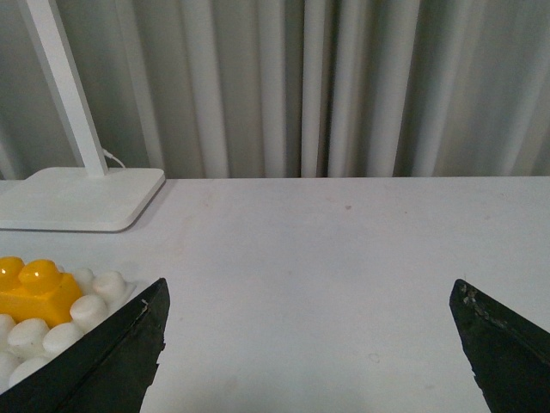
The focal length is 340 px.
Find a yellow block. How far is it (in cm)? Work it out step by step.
Position in the image: (35, 292)
Opposite edges: (37, 317), (42, 260)
Span in pixels = sqrt((42 - 37)^2 + (317 - 260)^2) = 57 px
Actual span ≈ 4.7 cm
Distance = focal length * actual span / span in pixels = 340 * 4.7 / 57 = 28.0 cm
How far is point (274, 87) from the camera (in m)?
0.515
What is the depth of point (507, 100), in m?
0.542
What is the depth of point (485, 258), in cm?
38.5
